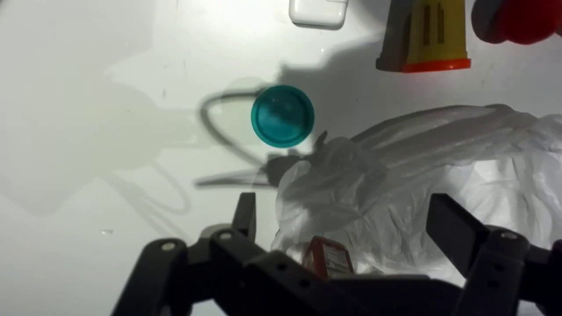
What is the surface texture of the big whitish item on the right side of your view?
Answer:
It is crumpled, with lots of wrinkles and folds.
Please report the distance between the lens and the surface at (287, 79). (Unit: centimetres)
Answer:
30.1
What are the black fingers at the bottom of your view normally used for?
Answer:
Gripping and holding objects
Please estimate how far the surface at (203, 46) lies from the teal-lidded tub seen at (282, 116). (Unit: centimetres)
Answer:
10.6
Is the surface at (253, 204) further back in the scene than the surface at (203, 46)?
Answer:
no
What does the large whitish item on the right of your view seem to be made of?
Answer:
Thin, translucent plastic
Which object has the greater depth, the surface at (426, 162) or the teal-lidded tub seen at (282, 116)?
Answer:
surface at (426, 162)
